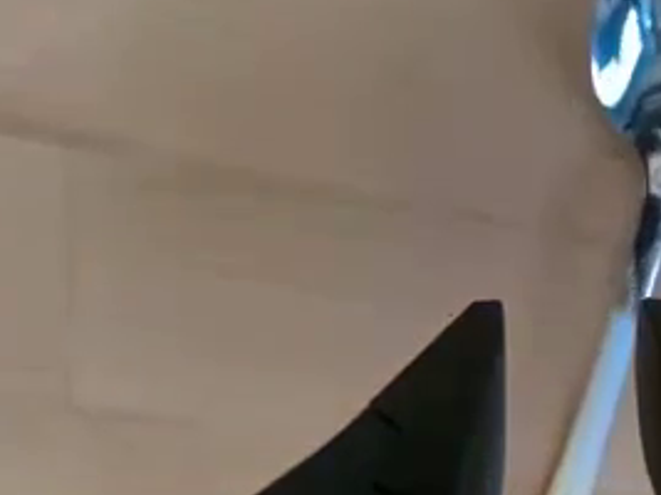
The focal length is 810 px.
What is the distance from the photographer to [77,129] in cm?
14.3

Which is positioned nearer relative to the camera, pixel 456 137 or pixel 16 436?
pixel 456 137

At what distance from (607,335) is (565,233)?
0.074 feet

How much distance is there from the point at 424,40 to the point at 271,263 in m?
0.049

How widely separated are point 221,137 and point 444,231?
41mm

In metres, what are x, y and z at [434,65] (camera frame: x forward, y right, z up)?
(0.127, 0.017, 0.029)

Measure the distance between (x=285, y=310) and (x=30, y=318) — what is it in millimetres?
48

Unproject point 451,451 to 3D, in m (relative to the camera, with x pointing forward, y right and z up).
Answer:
(0.069, 0.011, -0.018)

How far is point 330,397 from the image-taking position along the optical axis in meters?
0.159

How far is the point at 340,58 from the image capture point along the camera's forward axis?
0.426ft

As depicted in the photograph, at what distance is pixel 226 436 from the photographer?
16.7cm

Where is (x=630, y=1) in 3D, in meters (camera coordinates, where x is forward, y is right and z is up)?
(0.106, 0.042, 0.035)

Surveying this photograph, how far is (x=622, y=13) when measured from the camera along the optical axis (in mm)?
107

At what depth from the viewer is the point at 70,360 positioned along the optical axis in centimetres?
16.5

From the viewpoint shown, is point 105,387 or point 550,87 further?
point 105,387

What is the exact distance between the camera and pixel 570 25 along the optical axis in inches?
4.74

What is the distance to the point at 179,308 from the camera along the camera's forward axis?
156 millimetres

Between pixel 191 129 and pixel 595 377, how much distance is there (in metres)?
0.086

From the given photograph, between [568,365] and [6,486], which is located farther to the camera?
[6,486]

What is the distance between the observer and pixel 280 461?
0.168 meters

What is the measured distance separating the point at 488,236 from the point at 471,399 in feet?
0.208
